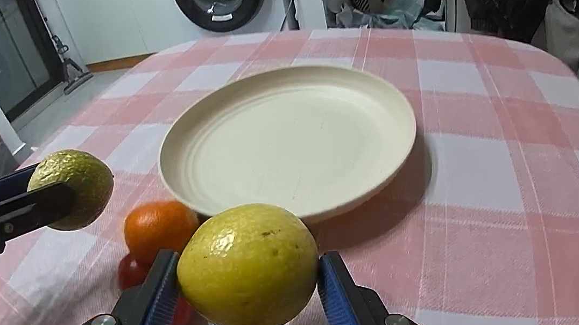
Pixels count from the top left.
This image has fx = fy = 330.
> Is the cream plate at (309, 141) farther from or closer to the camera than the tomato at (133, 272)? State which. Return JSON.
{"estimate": "farther"}
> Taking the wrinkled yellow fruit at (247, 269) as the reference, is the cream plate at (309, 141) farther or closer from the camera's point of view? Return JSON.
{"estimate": "farther"}
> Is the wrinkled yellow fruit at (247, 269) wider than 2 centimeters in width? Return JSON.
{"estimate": true}
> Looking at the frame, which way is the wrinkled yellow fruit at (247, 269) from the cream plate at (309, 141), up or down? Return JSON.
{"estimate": "down"}
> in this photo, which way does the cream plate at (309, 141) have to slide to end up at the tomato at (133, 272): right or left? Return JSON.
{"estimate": "left"}
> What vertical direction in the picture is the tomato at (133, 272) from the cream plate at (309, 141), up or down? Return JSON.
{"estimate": "down"}
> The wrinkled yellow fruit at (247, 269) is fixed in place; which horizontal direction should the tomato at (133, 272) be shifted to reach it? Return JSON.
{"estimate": "right"}
